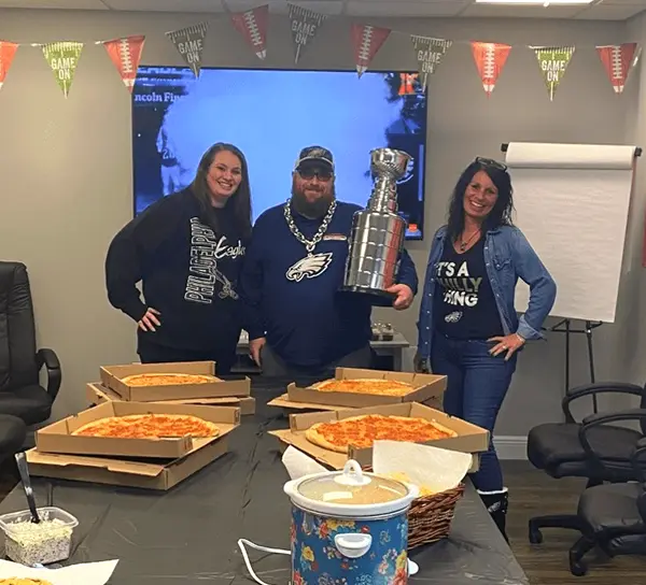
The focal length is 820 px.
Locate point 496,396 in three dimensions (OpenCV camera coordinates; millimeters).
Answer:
(663, 396, 3143)

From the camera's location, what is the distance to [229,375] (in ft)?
9.89

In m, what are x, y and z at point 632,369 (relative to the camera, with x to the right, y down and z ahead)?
(1.57, 0.39, 4.18)

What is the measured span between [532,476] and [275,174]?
6.71ft

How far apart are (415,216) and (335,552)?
328 centimetres

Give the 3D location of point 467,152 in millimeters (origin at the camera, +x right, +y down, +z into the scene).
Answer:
(763, -740, 4340)

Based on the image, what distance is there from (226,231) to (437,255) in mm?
827

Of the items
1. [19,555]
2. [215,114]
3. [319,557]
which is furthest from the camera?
[215,114]

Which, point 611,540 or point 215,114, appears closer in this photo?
point 611,540

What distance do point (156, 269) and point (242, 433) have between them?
1.09m

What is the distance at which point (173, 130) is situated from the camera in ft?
13.7

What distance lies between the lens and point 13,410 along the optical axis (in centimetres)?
385

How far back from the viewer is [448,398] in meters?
3.20

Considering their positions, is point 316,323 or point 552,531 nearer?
point 316,323

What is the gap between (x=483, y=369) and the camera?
312 cm

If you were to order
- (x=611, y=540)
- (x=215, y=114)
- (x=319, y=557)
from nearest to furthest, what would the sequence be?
(x=319, y=557) < (x=611, y=540) < (x=215, y=114)

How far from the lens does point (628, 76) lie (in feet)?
13.6

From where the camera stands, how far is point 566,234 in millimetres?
3953

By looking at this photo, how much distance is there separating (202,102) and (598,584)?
111 inches

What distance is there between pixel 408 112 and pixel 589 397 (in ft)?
5.99

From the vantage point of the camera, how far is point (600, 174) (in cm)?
389

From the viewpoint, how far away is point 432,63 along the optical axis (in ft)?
12.7
